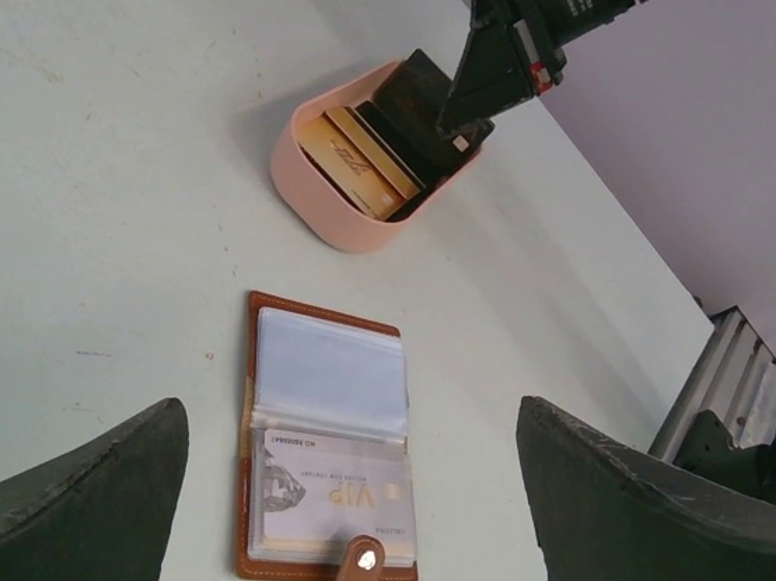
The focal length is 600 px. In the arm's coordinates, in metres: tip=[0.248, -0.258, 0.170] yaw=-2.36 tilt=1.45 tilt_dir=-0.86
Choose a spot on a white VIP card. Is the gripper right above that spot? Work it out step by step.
White VIP card: pixel (335, 479)
Spot straight below the gripper: (168, 541)
Offset right in the image ≈ 0.078 m
Offset up in the image ≈ 0.038 m
Image right, in the arm's axes = (cos(yaw), sin(yaw)) = (cos(-2.36), sin(-2.36)) = (-0.710, -0.704)
Image up, in the arm's axes = (-sin(yaw), cos(yaw)) = (0.704, -0.710)
Move = offset right · image right + offset up · image up = 0.078 · (-0.710, -0.704) + 0.038 · (0.704, -0.710) = (-0.029, -0.082) m
Target = tip + move = (0.248, -0.258) + (-0.029, -0.082) = (0.219, -0.340) m
Distance to move = √((-0.029)² + (-0.082)²) = 0.087 m
Lined up (within 0.02 m)? 0.087 ≥ 0.02, so no
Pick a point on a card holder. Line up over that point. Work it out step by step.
Card holder: pixel (261, 570)
Spot straight below the gripper: (168, 541)
Offset right in the image ≈ 0.043 m
Offset up in the image ≈ -0.009 m
Image right, in the arm's axes = (cos(yaw), sin(yaw)) = (cos(-2.36), sin(-2.36)) = (-0.710, -0.704)
Image up, in the arm's axes = (-sin(yaw), cos(yaw)) = (0.704, -0.710)
Move = offset right · image right + offset up · image up = 0.043 · (-0.710, -0.704) + (-0.009) · (0.704, -0.710) = (-0.037, -0.024) m
Target = tip + move = (0.248, -0.258) + (-0.037, -0.024) = (0.211, -0.282) m
Distance to move = √((-0.037)² + (-0.024)²) = 0.044 m
Already lined up (within 0.02 m)? 0.044 ≥ 0.02, so no
